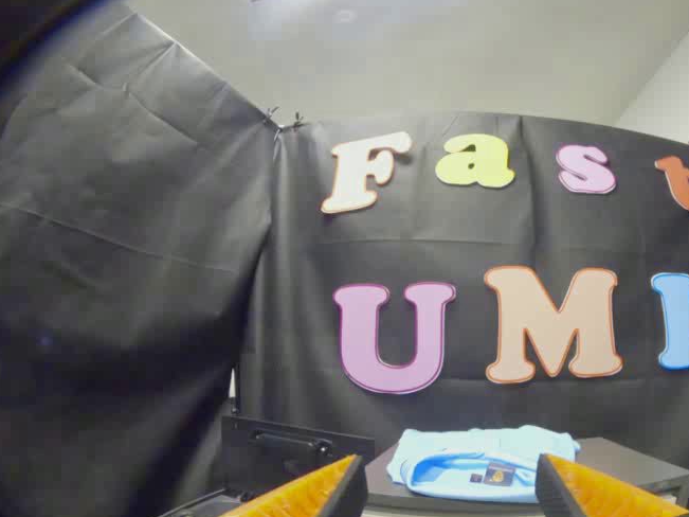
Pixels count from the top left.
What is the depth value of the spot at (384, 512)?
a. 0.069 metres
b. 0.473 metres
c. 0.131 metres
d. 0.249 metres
d
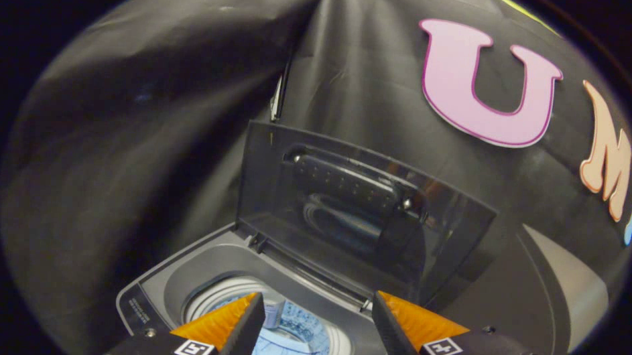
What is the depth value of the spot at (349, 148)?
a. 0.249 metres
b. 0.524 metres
a
